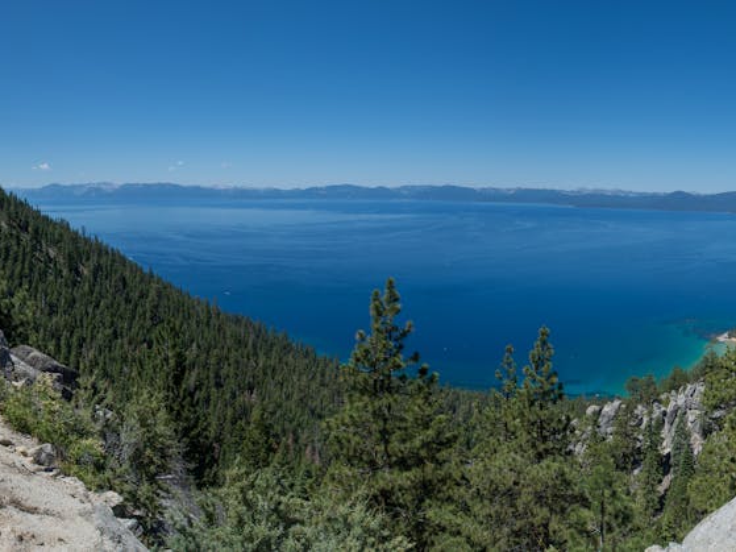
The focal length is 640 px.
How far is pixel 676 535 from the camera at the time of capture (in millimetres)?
24730

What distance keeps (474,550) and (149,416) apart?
13.0 meters

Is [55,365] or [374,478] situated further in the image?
[55,365]

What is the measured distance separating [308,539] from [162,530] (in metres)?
6.25

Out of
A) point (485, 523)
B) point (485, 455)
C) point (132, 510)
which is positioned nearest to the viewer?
point (132, 510)

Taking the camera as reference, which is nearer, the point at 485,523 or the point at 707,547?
the point at 707,547

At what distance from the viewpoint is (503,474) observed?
20232mm

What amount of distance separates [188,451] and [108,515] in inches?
887

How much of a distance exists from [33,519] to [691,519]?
25892mm

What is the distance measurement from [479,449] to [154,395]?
14782 millimetres

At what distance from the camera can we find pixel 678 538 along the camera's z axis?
2257cm

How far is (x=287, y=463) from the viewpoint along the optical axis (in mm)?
44171

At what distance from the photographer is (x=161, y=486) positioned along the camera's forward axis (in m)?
20.9

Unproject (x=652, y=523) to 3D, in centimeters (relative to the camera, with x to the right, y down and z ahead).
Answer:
(1364, 1184, 2830)

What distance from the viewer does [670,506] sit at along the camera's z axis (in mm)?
36924

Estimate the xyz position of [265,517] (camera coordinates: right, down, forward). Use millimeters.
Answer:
(-1596, 4151, 11643)

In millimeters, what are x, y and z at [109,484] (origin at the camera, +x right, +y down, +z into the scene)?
(-5218, 4443, 15157)

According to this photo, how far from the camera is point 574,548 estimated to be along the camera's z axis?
60.2 feet

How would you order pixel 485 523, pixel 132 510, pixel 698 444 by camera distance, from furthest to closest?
pixel 698 444 > pixel 485 523 > pixel 132 510

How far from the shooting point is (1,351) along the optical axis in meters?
24.0

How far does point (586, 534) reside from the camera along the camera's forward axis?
858 inches

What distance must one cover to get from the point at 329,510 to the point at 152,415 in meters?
15.2
